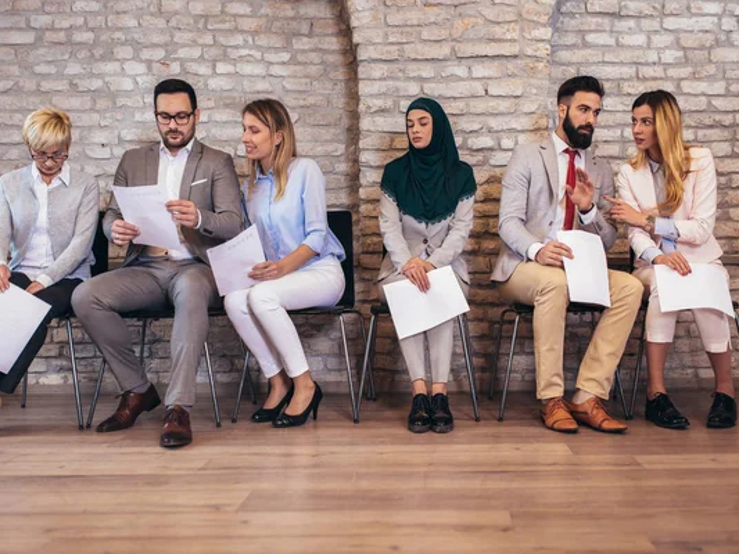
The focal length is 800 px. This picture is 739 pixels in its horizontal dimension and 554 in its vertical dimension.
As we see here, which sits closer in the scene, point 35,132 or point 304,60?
point 35,132

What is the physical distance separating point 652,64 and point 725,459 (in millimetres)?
2368

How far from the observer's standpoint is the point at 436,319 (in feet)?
11.2

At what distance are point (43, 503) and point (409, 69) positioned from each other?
272 centimetres

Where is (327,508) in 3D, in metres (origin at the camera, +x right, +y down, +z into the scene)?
(-0.12, 0.65, 2.23)

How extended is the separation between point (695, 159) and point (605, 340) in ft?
3.11

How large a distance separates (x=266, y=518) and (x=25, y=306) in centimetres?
173

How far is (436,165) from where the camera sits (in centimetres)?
372

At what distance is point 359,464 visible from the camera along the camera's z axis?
8.96ft

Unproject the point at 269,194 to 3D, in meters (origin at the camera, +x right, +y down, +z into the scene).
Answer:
(-0.46, -0.38, 3.67)

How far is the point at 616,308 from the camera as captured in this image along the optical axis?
11.3ft

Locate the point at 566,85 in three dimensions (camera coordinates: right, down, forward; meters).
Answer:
(0.89, -0.87, 3.67)

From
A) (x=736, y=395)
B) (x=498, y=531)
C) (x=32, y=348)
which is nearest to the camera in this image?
(x=498, y=531)

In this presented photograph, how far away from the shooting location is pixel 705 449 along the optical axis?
9.62 ft

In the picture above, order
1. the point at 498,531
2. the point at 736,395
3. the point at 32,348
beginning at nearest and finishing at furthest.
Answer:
the point at 498,531
the point at 32,348
the point at 736,395

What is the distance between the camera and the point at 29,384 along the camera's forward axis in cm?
434

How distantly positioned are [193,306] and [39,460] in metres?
0.84

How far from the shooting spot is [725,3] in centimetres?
433

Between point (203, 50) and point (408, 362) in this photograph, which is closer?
point (408, 362)

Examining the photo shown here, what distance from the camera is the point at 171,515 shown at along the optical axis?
218 cm

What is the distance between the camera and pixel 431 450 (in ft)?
9.61

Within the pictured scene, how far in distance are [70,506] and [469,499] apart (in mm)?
1139

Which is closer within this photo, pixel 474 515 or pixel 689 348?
pixel 474 515
